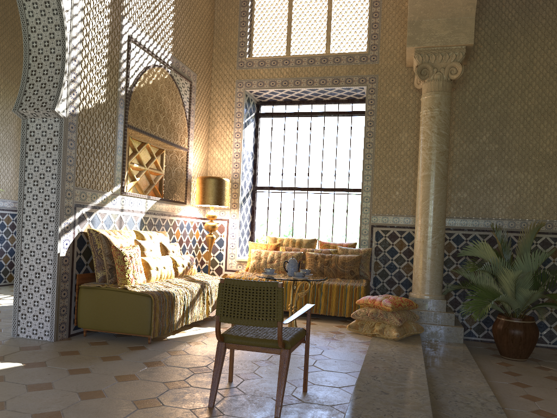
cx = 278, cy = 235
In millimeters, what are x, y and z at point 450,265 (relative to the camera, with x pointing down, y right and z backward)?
(626, 3589, -10072)

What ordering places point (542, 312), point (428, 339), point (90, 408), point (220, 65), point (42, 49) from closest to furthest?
point (90, 408) < point (42, 49) < point (428, 339) < point (542, 312) < point (220, 65)

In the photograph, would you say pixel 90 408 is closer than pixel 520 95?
Yes

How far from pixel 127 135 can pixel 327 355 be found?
16.6 feet

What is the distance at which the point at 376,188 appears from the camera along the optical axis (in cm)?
1048

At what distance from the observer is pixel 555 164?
9584 millimetres

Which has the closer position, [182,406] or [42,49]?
[182,406]

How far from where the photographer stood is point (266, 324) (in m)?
4.39

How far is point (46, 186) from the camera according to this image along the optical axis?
6708 mm

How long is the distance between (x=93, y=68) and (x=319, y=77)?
524 centimetres

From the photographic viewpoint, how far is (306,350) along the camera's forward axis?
5049mm

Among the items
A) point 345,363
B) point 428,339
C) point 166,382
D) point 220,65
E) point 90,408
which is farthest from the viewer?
point 220,65

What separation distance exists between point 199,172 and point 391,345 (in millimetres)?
5980

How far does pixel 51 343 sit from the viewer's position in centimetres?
660

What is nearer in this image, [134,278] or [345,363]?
[345,363]

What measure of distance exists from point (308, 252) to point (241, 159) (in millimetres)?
2795

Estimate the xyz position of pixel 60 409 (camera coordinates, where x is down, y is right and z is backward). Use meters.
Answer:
(1.54, -1.94, -4.28)

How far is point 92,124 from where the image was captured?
7286mm

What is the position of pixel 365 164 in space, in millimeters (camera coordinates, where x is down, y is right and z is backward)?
(-1559, 1898, -10538)

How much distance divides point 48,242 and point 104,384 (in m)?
2.63

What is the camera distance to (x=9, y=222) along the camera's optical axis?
12.2 m

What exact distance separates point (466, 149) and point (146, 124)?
21.2 feet

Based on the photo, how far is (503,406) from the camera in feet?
19.7
